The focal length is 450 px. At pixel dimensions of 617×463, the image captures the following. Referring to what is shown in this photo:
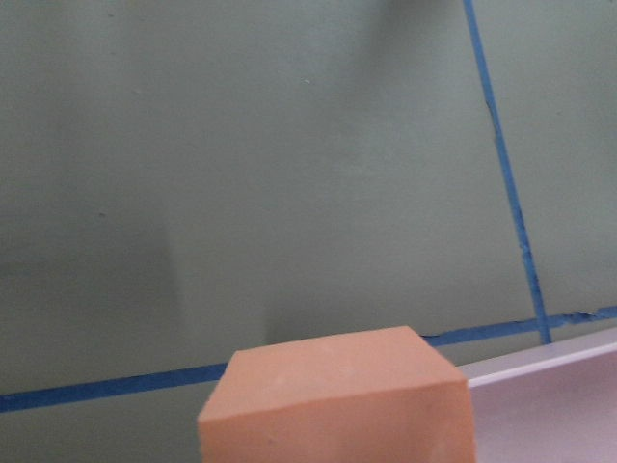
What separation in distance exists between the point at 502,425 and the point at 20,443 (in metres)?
0.310

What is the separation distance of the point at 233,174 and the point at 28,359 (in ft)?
0.570

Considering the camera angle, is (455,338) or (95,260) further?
(455,338)

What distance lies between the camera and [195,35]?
34.6 centimetres

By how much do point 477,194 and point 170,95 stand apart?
25.6cm

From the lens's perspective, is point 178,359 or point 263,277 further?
point 263,277

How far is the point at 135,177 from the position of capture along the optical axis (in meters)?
0.308

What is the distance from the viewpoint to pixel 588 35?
456 millimetres

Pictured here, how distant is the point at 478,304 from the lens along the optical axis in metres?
0.348

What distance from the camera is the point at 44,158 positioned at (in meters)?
0.296

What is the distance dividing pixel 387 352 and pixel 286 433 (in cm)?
6.4

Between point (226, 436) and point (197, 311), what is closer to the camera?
point (226, 436)

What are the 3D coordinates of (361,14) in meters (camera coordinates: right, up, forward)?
(0.045, 0.191, 0.390)

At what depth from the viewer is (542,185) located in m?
0.394

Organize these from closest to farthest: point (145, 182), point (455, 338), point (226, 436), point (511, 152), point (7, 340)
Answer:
point (226, 436) < point (7, 340) < point (145, 182) < point (455, 338) < point (511, 152)

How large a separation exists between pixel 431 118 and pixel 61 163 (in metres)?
0.287

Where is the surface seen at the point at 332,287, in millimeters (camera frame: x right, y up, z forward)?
(17, -39, 322)

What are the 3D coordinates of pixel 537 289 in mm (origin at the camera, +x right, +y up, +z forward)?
(186, -45, 364)

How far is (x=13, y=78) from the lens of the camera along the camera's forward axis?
30.5 centimetres

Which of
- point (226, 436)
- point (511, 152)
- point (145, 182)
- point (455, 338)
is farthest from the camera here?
point (511, 152)

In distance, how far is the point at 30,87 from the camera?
1.003 ft

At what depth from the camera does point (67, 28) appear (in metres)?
0.323
